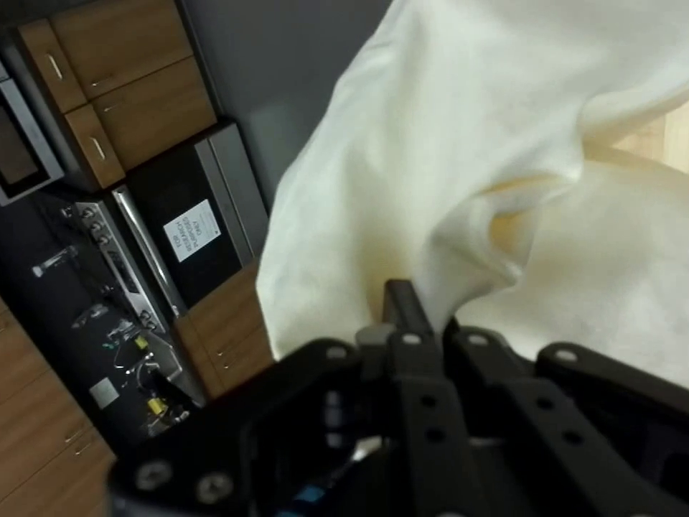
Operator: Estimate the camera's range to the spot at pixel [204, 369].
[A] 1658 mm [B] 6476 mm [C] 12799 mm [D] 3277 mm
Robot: D
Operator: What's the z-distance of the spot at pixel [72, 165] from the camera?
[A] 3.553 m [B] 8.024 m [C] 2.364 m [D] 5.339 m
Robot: C
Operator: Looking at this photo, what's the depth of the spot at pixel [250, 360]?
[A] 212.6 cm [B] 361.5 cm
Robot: B
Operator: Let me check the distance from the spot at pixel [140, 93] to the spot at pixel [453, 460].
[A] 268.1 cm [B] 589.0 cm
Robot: A
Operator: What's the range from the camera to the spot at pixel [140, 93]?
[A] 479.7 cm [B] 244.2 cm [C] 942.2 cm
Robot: B
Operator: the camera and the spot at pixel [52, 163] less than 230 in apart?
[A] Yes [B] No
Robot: A
